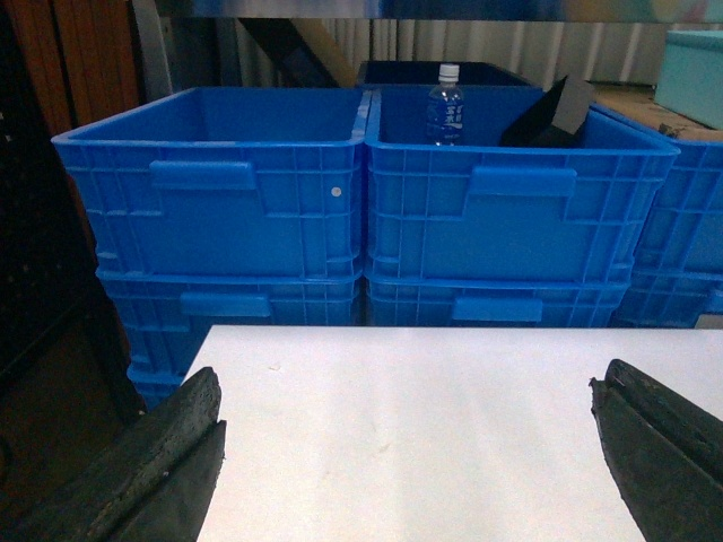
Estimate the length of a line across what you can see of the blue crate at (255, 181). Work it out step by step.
True size ≈ 30.1 cm
Edge pixels: (74, 180), (362, 183)
Size in pixels = √((362 - 74)² + (183 - 180)²) = 288 px
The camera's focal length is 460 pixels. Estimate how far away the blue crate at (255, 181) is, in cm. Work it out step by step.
Distance = focal length · true size / size in pixels = 460 · 30.1 / 288 = 48.1 cm
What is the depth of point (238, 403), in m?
0.440
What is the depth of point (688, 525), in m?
0.074
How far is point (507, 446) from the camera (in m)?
0.399
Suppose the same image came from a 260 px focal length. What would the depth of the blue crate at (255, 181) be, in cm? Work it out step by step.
Distance = focal length · true size / size in pixels = 260 · 30.1 / 288 = 27.2 cm
